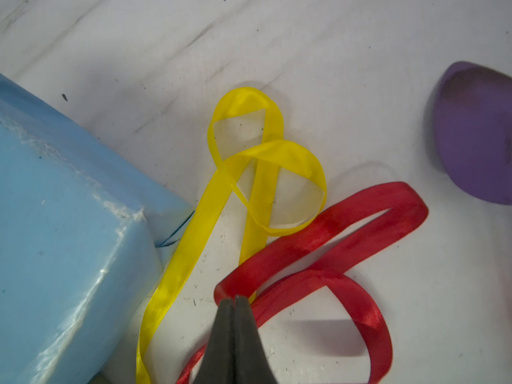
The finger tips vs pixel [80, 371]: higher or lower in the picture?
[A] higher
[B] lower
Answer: [A] higher
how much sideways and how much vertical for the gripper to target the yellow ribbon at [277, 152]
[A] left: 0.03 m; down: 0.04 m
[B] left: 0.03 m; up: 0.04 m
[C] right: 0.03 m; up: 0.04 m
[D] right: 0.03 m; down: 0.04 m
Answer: [C] right: 0.03 m; up: 0.04 m
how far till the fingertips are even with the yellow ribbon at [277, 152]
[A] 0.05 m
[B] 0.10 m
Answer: [B] 0.10 m
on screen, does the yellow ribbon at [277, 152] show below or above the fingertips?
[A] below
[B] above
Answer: [B] above
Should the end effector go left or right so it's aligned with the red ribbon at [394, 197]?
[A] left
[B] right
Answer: [B] right
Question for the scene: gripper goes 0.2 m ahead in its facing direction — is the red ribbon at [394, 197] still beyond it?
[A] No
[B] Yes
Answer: [A] No
